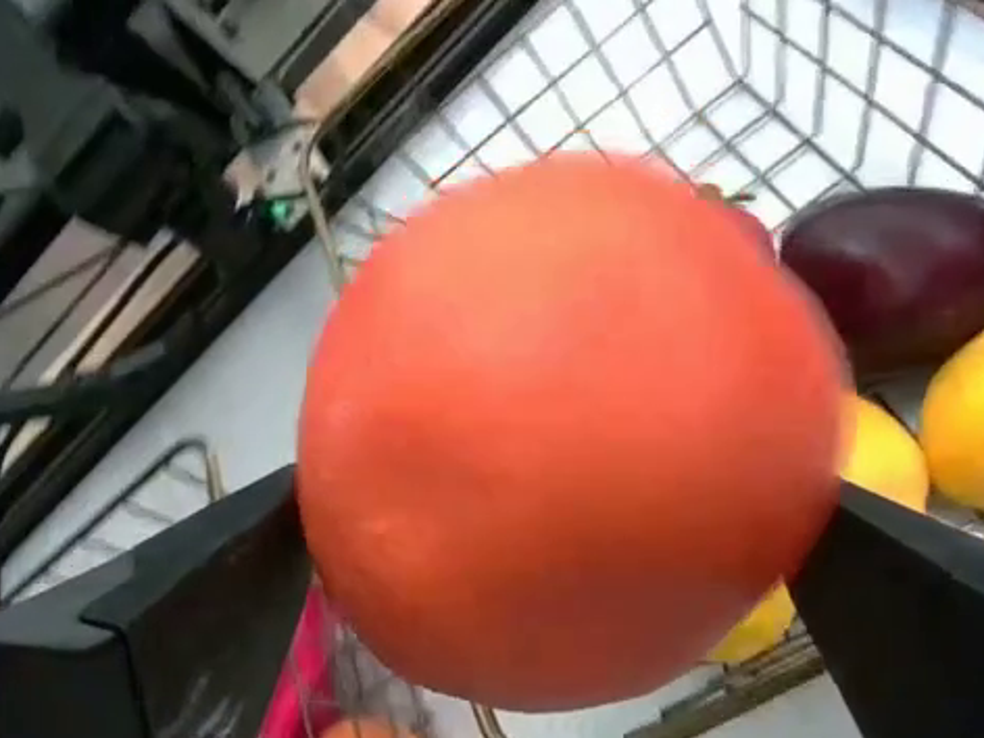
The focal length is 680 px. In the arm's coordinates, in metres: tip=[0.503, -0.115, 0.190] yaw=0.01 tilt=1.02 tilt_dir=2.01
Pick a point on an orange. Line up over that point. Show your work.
Orange: at (568, 426)
Where the gripper would land: (539, 492)
Offset right in the picture ~ 0.024 m
Offset up in the picture ~ -0.011 m, after correcting for the viewing angle (in raw pixels, the point is above the landing spot)
Picture right, in the arm's axes = (cos(yaw), sin(yaw)) = (cos(0.01), sin(0.01)) = (1.000, 0.010)
Picture up, in the arm's axes = (-sin(yaw), cos(yaw)) = (-0.010, 1.000)
Move = offset right * picture right + offset up * picture up = 0.024 * (1.000, 0.010) + (-0.011) * (-0.010, 1.000) = (0.024, -0.011) m
New position = tip + move = (0.503, -0.115) + (0.024, -0.011) = (0.527, -0.126) m
Distance to move = sqrt(0.024**2 + (-0.011)**2) = 0.026 m
Lined up already (within 0.02 m)? 0.026 >= 0.02, so no
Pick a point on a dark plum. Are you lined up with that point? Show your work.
Dark plum: at (907, 263)
Where the gripper would land: (539, 492)
Offset right in the picture ~ 0.071 m
Offset up in the picture ~ 0.096 m
Picture right, in the arm's axes = (cos(yaw), sin(yaw)) = (cos(0.01), sin(0.01)) = (1.000, 0.010)
Picture up, in the arm's axes = (-sin(yaw), cos(yaw)) = (-0.010, 1.000)
Move = offset right * picture right + offset up * picture up = 0.071 * (1.000, 0.010) + 0.096 * (-0.010, 1.000) = (0.070, 0.097) m
New position = tip + move = (0.503, -0.115) + (0.070, 0.097) = (0.573, -0.018) m
Distance to move = sqrt(0.070**2 + 0.097**2) = 0.120 m
Lined up (within 0.02 m)? 0.120 >= 0.02, so no
